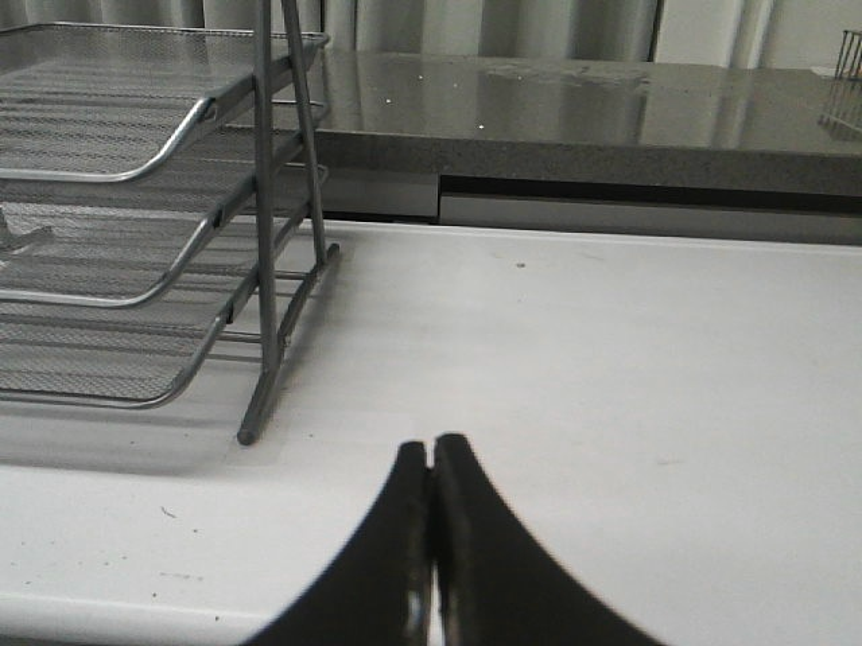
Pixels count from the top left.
how far is the rack at 112,131 off the gripper centerline, left or right?
a. left: 18.0 centimetres
b. right: 18.0 centimetres
Answer: a. left: 18.0 centimetres
Robot self-check: advance 19 centimetres in gripper direction; still short of the rack at 112,131?
a. Yes
b. No
Answer: a. Yes
vertical offset, wrist-cam image, gripper line to the rack at 112,131
a. down: 3.2 centimetres
b. up: 3.2 centimetres
Answer: b. up: 3.2 centimetres
